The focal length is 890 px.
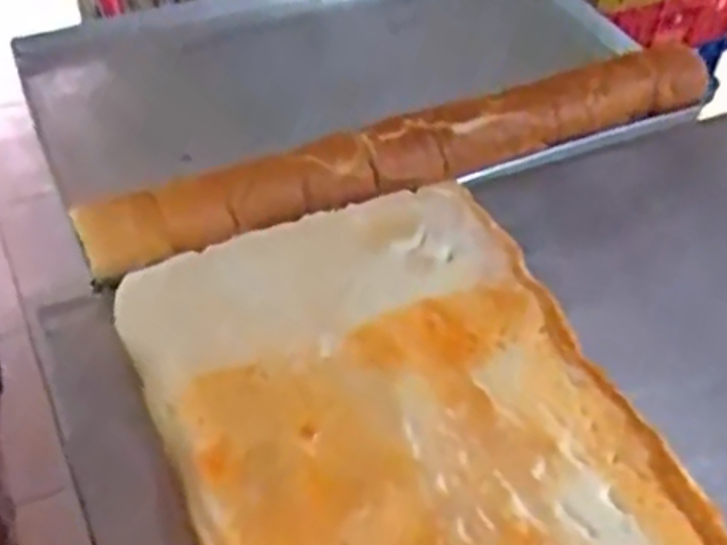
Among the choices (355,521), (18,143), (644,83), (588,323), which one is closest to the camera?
(355,521)

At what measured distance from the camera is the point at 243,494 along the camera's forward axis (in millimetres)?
642

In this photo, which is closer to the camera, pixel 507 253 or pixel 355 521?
pixel 355 521

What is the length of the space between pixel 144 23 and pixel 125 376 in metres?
0.694

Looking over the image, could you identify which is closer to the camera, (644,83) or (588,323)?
(644,83)

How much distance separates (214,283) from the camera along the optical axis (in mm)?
770

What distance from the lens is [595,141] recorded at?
3.314 feet

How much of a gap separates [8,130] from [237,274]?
5.810 ft

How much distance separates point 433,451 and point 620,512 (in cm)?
14.4

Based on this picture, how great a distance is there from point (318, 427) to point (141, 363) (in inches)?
6.49

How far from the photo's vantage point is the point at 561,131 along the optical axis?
100.5 cm

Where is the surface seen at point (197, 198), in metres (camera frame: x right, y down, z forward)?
(-0.160, -0.071, 0.859)

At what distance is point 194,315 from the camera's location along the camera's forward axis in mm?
748

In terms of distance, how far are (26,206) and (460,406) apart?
1807 mm

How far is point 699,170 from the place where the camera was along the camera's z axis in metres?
0.991

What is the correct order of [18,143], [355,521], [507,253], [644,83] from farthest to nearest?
[18,143] > [644,83] > [507,253] > [355,521]

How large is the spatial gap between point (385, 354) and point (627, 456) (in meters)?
0.206

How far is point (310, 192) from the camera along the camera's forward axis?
0.855m

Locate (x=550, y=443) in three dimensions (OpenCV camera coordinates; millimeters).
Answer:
(145, 132, 683)

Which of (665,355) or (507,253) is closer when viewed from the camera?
(507,253)

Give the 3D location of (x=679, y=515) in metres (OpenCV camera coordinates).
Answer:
(0.232, 0.178, 0.646)

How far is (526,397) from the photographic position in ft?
2.315

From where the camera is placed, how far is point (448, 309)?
772 mm
